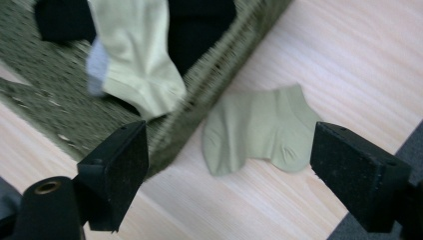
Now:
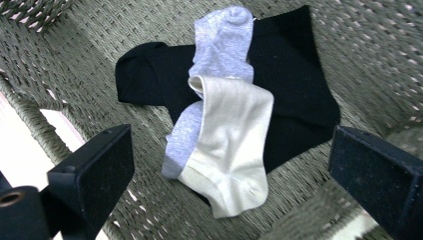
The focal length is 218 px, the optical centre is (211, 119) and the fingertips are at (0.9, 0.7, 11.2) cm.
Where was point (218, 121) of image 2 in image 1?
[114, 22]
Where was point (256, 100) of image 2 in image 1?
[147, 0]
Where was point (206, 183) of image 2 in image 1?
[127, 90]
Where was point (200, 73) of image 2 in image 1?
out of view
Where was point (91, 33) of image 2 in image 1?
out of view
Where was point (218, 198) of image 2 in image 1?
[142, 102]
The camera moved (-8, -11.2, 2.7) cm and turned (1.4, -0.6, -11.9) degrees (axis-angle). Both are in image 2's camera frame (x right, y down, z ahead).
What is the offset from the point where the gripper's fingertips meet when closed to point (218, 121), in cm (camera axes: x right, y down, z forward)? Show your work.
Same point in image 1: (114, 22)
Lens distortion: small
Corrected for the turn = (114, 22) rotated by (-1.4, 0.6, 11.9) degrees = (139, 11)
Parallax in y = 11 - 121 = -110 px
Pixels from centre = 11 - 119 = -108 px
Depth = (focal length * move down - pixels from centre * move ahead) / parallax = (218 * (-11.2) - (-108) * 2.7) / (-110) = (-2441.6 - (-291.6)) / (-110) = -2150 / (-110) = 19.5 cm
Right of the camera = (x - centre x) * depth / focal length = (218 - 211) * 19.5 / 218 = 0.6 cm
Down from the camera = (y - centre y) * depth / focal length = (121 - 119) * 19.5 / 218 = 0.2 cm
From the fingertips = (right, down, depth) - fingertips = (0.6, 0.2, 19.5) - (0.9, 0.7, 11.2) = (-0.3, -0.5, 8.3) cm
Between the fingers? no
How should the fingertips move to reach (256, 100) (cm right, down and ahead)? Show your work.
Same point in image 1: (147, 0)
Lens distortion: small
Corrected for the turn = (147, 0) rotated by (-1.4, 0.6, 11.9) degrees = (175, -3)
Parallax in y = -3 - 100 = -103 px
Pixels from centre = -3 - 119 = -122 px
Depth = (focal length * move down - pixels from centre * move ahead) / parallax = (218 * (-11.2) - (-122) * 2.7) / (-103) = (-2441.6 - (-329.4)) / (-103) = -2112.2 / (-103) = 20.5 cm
Right of the camera = (x - centre x) * depth / focal length = (256 - 211) * 20.5 / 218 = 4.2 cm
Down from the camera = (y - centre y) * depth / focal length = (100 - 119) * 20.5 / 218 = -1.8 cm
From the fingertips = (right, down, depth) - fingertips = (4.2, -1.8, 20.5) - (0.9, 0.7, 11.2) = (3.3, -2.5, 9.3) cm
Between the fingers? no
